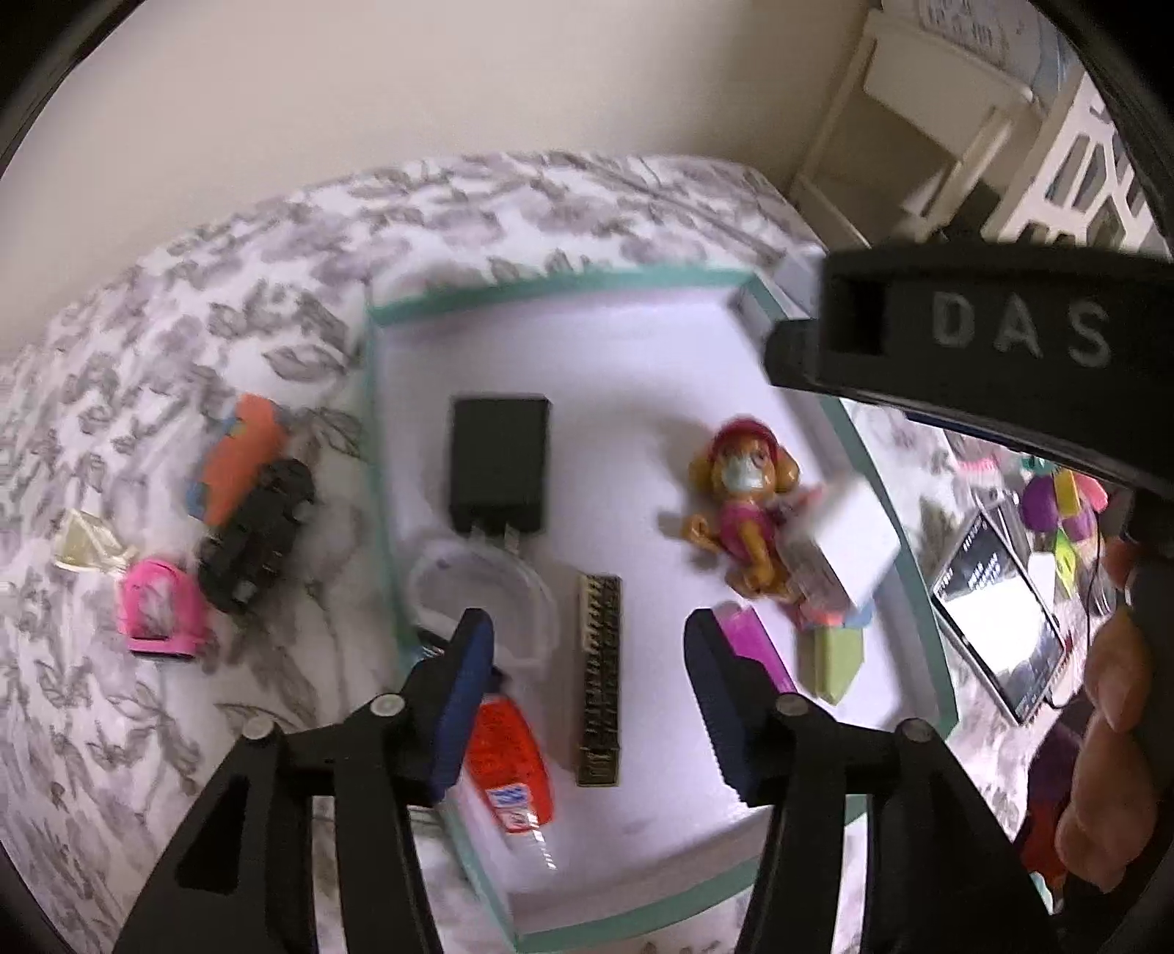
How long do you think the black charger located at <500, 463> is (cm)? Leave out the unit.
5.8
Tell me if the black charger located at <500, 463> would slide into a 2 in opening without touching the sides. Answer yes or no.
Yes
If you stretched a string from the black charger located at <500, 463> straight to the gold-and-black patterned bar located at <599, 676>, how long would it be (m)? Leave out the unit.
0.087
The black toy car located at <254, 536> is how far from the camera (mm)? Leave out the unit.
152
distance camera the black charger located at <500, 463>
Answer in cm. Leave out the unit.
16.9
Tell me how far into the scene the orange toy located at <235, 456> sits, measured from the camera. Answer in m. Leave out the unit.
0.168
